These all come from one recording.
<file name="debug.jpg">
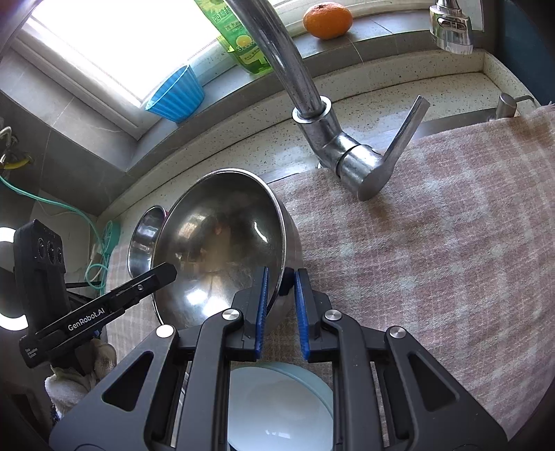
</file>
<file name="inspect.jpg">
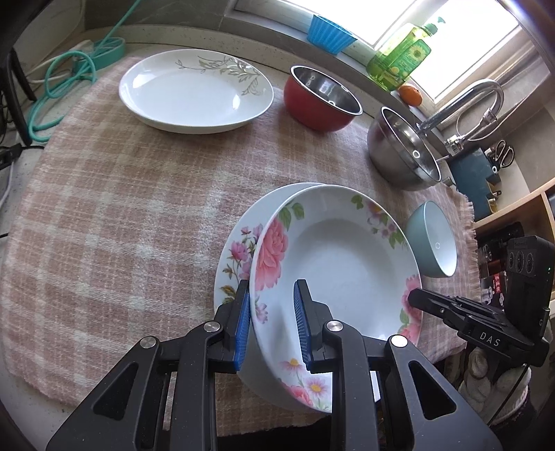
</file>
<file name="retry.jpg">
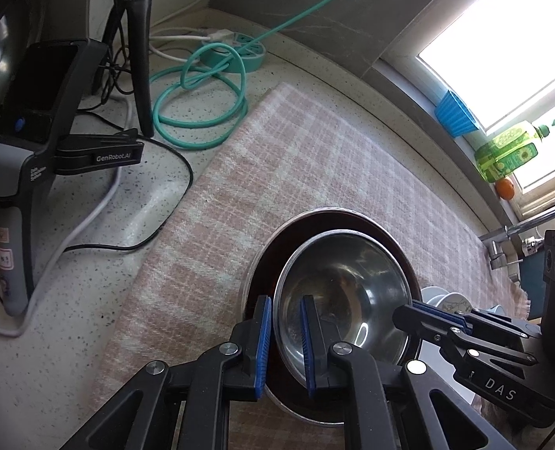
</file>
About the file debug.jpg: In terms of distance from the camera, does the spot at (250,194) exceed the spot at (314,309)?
Yes

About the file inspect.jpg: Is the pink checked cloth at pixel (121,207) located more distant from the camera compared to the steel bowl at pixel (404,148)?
No

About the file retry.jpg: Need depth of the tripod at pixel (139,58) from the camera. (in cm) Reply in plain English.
The tripod at pixel (139,58) sits about 16.1 centimeters away.

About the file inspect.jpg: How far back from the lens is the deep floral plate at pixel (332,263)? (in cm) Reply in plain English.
I'd say 17.1 centimeters.

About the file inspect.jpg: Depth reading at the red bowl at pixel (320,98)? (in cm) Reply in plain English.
Estimated at 20.1 centimeters.

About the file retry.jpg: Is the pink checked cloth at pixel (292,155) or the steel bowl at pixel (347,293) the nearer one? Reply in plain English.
The steel bowl is in front.

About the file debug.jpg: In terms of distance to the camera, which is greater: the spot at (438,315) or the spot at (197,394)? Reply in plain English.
The spot at (438,315), I'd say.

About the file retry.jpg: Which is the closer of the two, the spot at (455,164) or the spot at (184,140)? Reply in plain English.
I'd say the spot at (184,140).

